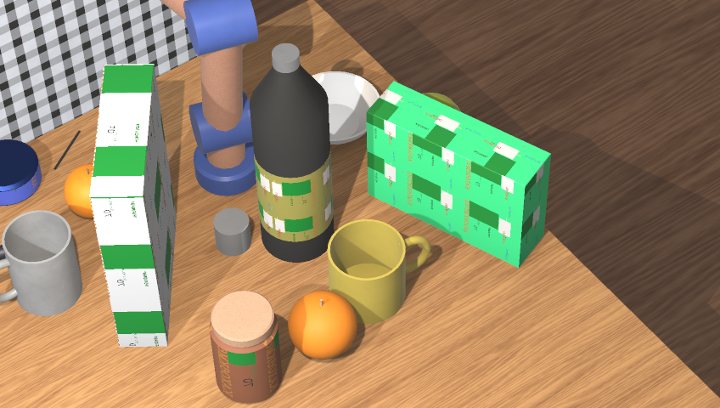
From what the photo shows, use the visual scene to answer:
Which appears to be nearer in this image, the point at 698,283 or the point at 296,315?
the point at 296,315

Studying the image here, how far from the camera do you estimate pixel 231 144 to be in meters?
2.248

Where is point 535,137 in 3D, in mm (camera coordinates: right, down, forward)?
(327, -124, 3499)

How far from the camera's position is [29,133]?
290.4 cm

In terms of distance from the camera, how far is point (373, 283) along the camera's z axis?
2.119m

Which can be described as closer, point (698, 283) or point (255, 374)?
point (255, 374)

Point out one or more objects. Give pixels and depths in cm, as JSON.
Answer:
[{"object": "jar", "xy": [245, 347], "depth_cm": 202.6}, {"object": "bottle", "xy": [292, 159], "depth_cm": 209.4}]

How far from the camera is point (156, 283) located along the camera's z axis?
6.791 feet

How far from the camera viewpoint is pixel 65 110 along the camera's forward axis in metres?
2.921

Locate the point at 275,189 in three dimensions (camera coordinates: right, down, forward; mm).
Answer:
(-97, -17, 2140)

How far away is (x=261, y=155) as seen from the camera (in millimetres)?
2112

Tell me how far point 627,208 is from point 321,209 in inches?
51.68

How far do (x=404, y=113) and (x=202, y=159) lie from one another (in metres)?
0.275

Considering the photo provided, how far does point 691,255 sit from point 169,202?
137.3 cm

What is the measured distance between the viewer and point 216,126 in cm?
222.2

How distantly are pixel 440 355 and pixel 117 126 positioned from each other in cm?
45.5

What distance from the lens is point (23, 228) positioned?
217.7cm

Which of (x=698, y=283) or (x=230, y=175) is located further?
(x=698, y=283)
